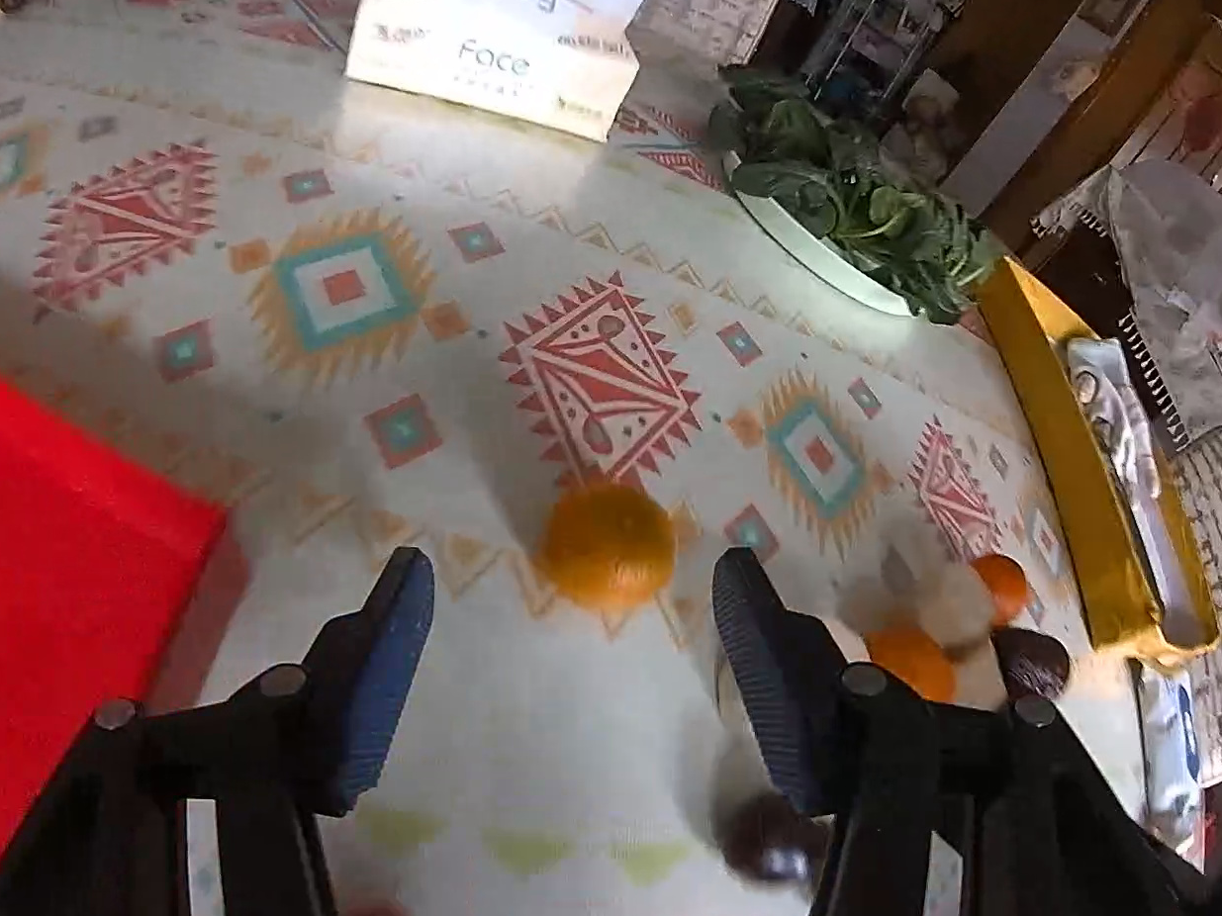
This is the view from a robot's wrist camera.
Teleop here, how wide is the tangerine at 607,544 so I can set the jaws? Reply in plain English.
To grasp the tangerine at 607,544, the gripper must open about 0.034 m.
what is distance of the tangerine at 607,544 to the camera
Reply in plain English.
From the viewpoint of this photo, the tangerine at 607,544 is 0.138 m away.
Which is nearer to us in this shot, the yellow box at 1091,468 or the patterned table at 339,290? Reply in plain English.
When the yellow box at 1091,468 and the patterned table at 339,290 are compared by distance to the camera, the closer is the patterned table.
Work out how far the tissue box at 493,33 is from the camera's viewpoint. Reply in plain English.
The tissue box at 493,33 sits 0.240 m from the camera.
